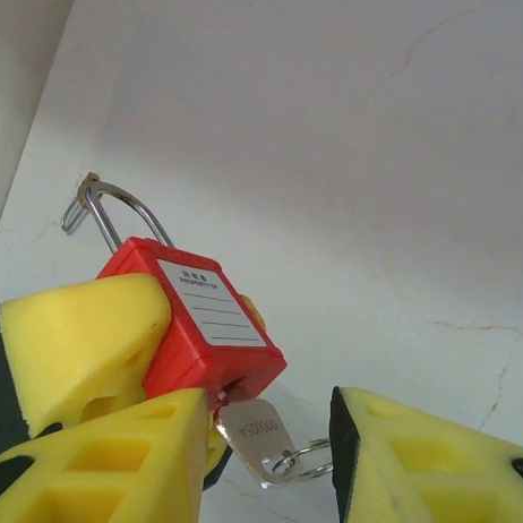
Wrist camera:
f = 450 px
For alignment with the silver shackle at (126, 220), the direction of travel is left.
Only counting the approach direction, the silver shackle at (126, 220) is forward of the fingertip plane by 31.5 cm.
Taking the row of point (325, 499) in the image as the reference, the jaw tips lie above it.
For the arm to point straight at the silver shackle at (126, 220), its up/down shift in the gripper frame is 8.9 cm down.
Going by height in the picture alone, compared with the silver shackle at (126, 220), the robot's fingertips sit lower.
